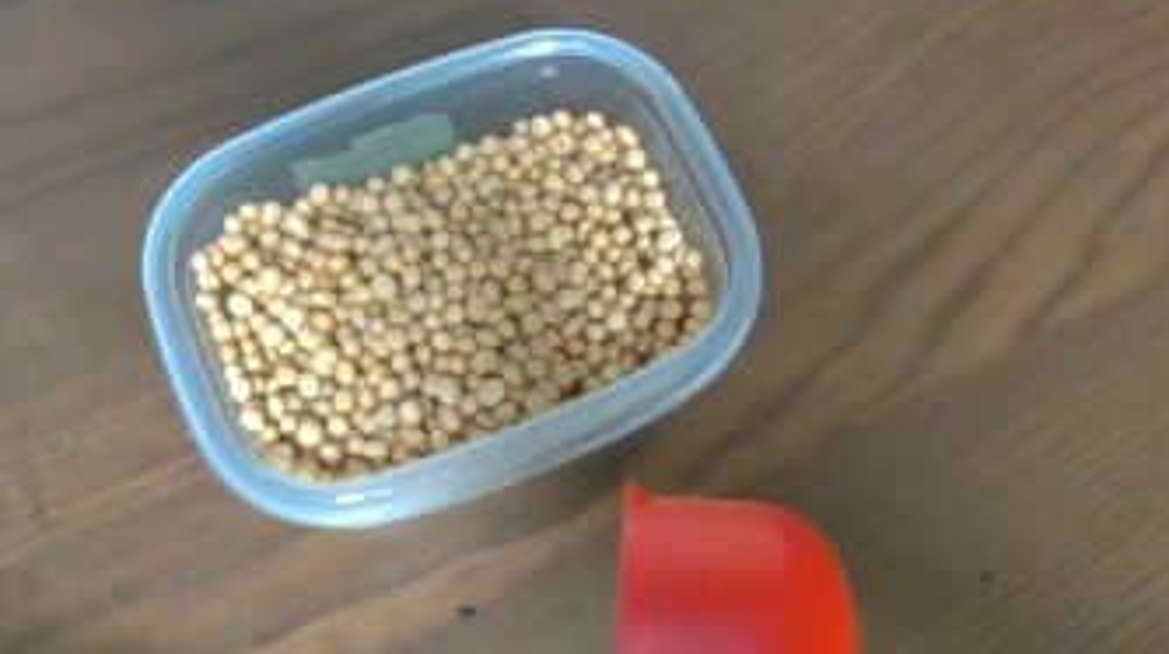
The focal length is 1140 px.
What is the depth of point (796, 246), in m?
0.388
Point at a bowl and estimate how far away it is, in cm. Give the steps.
Location: (393, 120)
Edges: (174, 385), (729, 171)
Size in the image = sqrt((729 - 174)^2 + (385 - 171)^2) = 595 px
True size: about 15.9 cm
Distance = focal length * true size / size in the image = 1140 * 15.9 / 595 = 30.5 cm
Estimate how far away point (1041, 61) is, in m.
0.412
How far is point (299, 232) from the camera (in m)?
0.325
